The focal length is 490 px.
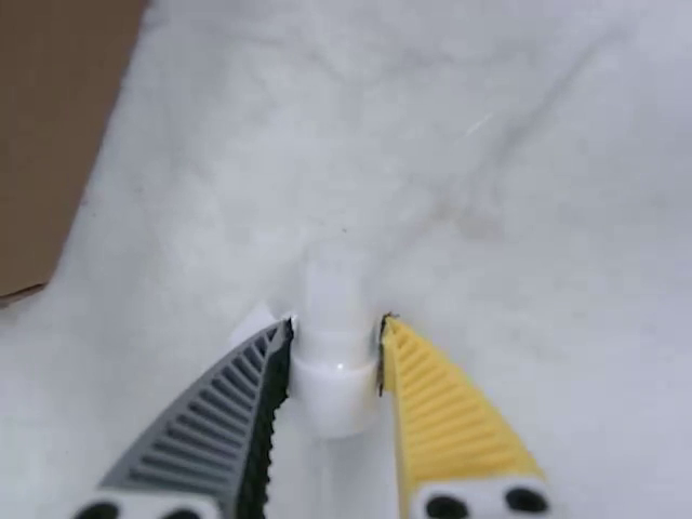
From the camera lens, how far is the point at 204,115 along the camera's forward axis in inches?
5.79

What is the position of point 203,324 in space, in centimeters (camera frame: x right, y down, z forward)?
(-4.7, 2.1, 16.1)

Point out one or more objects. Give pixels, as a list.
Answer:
- cardboard box (48, 130)

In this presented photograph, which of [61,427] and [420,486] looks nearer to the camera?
[420,486]

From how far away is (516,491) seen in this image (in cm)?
7.6

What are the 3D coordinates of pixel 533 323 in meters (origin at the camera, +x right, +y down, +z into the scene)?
(0.053, 0.018, 0.140)

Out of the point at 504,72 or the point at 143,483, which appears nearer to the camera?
the point at 143,483

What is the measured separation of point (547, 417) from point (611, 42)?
0.339 feet

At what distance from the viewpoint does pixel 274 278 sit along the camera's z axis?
6.02 inches

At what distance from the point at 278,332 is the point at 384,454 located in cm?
6.0

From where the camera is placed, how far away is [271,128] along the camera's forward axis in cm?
14.4

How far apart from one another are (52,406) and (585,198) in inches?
7.59

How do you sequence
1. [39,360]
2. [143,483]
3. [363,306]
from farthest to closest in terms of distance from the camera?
[39,360] > [363,306] > [143,483]

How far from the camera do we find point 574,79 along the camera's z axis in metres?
0.126

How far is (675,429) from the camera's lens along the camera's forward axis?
13.8cm

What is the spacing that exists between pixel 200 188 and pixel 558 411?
0.127m

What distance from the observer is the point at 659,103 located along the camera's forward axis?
0.404 ft

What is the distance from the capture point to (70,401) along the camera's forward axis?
17.9 centimetres
